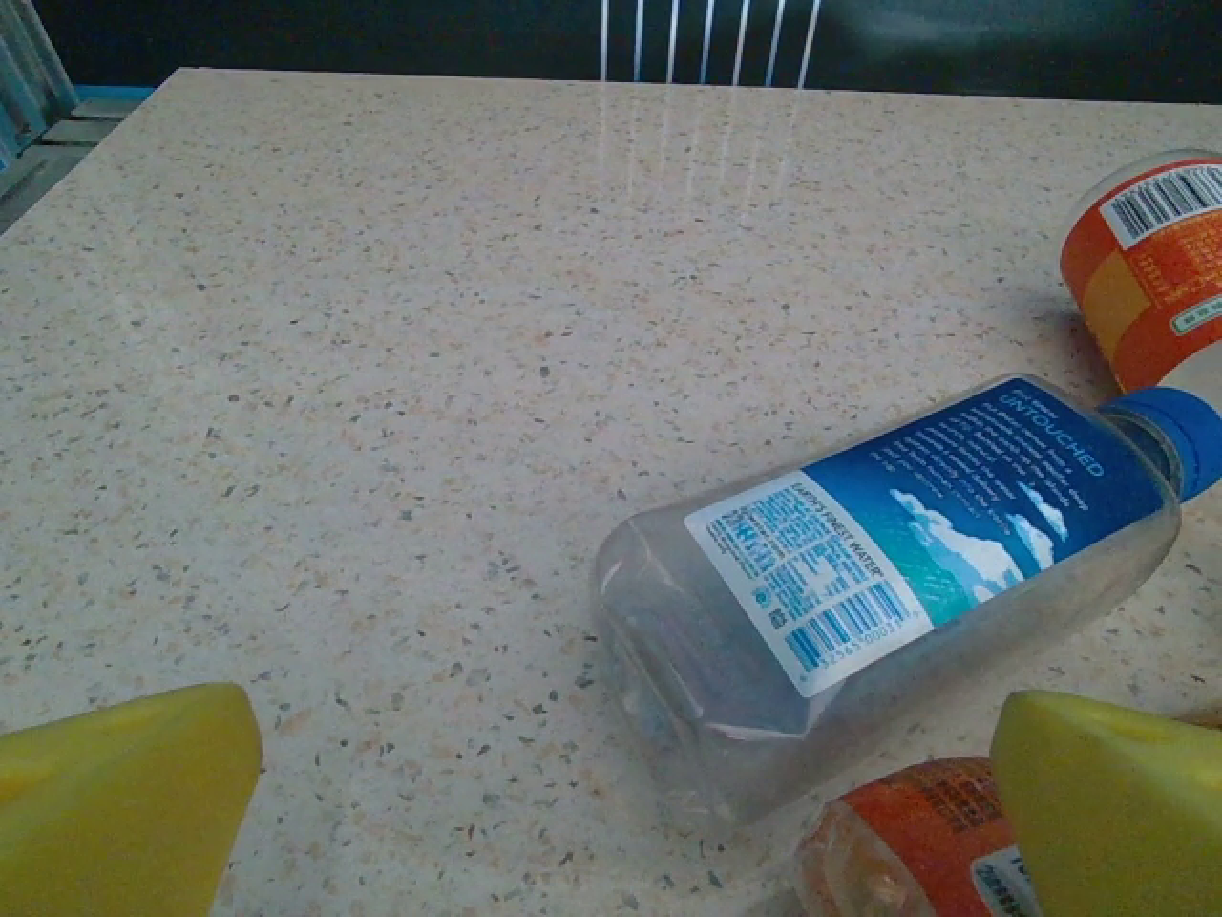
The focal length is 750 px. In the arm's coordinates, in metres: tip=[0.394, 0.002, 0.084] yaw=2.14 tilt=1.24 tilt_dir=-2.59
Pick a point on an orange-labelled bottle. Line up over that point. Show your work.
Orange-labelled bottle: at (907, 870)
Going straight down, the gripper lands at: (602, 888)
Error right in the image ~ 0.038 m
Error up in the image ~ -0.011 m (measured parallel to the ground, though from here the point appears above the landing spot)
Image right, in the arm's axes = (cos(yaw), sin(yaw)) = (cos(2.14), sin(2.14)) = (-0.539, 0.842)
Image up, in the arm's axes = (-sin(yaw), cos(yaw)) = (-0.842, -0.539)
Move = error right * image right + error up * image up = 0.038 * (-0.539, 0.842) + (-0.011) * (-0.842, -0.539) = (-0.011, 0.038) m
Goal = tip + move = (0.394, 0.002) + (-0.011, 0.038) = (0.383, 0.040) m
Length of the move = sqrt((-0.011)**2 + 0.038**2) = 0.040 m
Lined up already (within 0.02 m)? 0.040 >= 0.02, so no
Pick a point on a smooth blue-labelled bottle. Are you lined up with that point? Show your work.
Smooth blue-labelled bottle: at (917, 556)
Going straight down, the gripper lands at: (602, 888)
Error right in the image ~ 0.055 m
Error up in the image ~ 0.043 m
Image right, in the arm's axes = (cos(yaw), sin(yaw)) = (cos(2.14), sin(2.14)) = (-0.539, 0.842)
Image up, in the arm's axes = (-sin(yaw), cos(yaw)) = (-0.842, -0.539)
Move = error right * image right + error up * image up = 0.055 * (-0.539, 0.842) + 0.043 * (-0.842, -0.539) = (-0.066, 0.023) m
Goal = tip + move = (0.394, 0.002) + (-0.066, 0.023) = (0.328, 0.025) m
Length of the move = sqrt((-0.066)**2 + 0.023**2) = 0.070 m
Lined up (within 0.02 m)? 0.070 >= 0.02, so no
